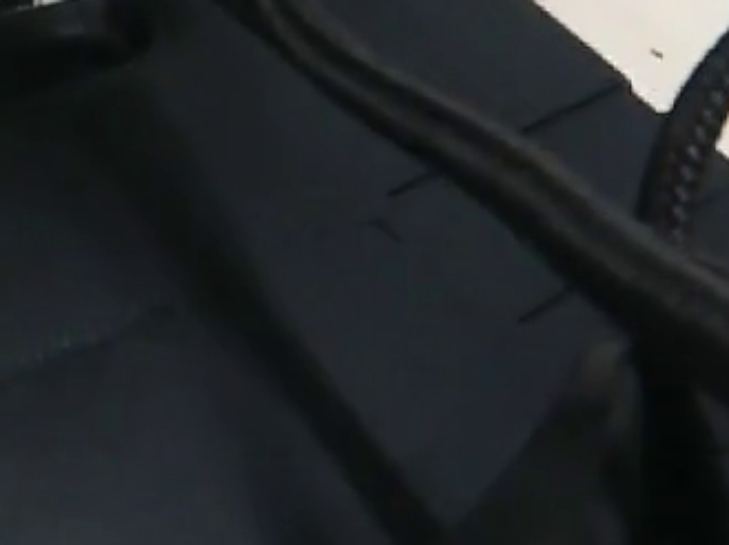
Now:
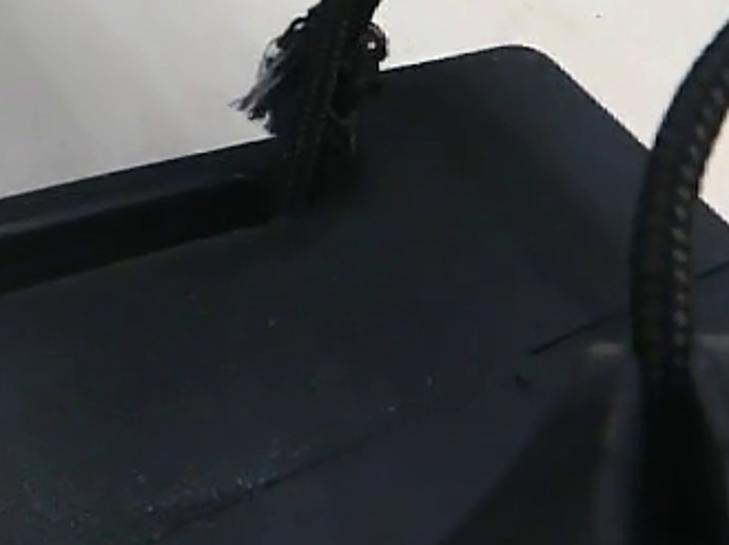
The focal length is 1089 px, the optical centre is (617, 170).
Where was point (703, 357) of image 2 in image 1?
on the gripper
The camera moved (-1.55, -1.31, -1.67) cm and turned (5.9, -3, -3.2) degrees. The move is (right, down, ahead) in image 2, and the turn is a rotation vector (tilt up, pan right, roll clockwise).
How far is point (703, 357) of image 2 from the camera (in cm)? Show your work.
Same point in image 1: it moves with the camera, so can't triangulate
Estimated depth ≈ 11.1 cm
